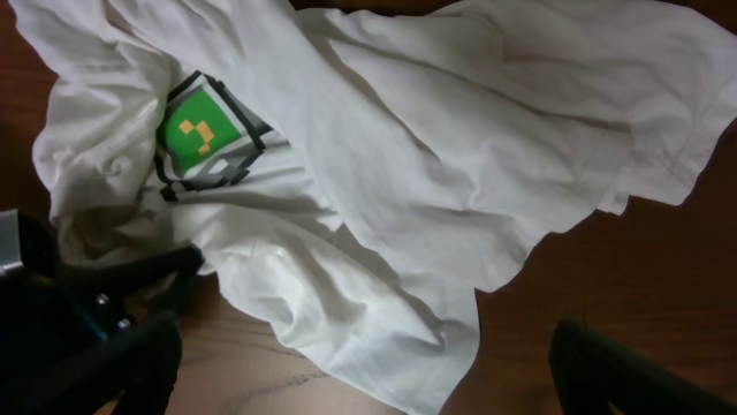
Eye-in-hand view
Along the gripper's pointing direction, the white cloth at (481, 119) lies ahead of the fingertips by 18 cm.
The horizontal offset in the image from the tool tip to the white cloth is 8 cm right.
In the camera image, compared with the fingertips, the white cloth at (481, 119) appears higher.
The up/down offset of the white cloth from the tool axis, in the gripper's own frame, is 2 cm up.
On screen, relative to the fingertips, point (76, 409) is lower.
